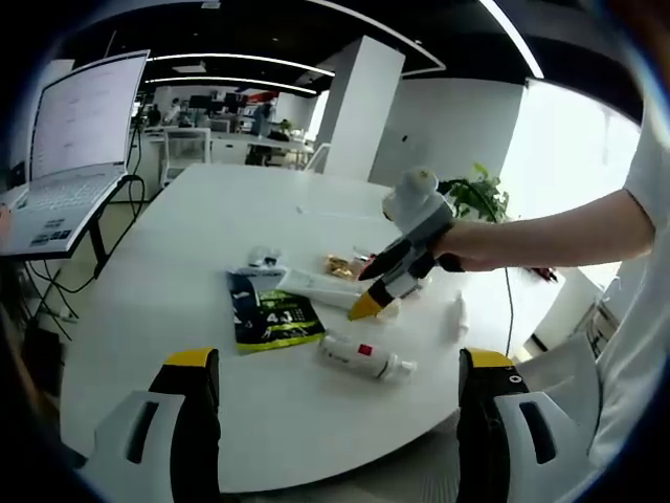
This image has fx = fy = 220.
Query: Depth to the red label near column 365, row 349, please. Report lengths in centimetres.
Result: 24.1 centimetres
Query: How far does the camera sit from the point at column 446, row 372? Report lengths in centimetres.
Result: 26.0 centimetres
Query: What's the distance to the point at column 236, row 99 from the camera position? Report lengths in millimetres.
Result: 3643 millimetres
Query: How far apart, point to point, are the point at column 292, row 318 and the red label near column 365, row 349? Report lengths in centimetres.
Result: 10.8 centimetres
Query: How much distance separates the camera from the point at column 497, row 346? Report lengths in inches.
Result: 12.8 inches
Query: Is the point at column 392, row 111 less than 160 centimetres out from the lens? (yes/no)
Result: No
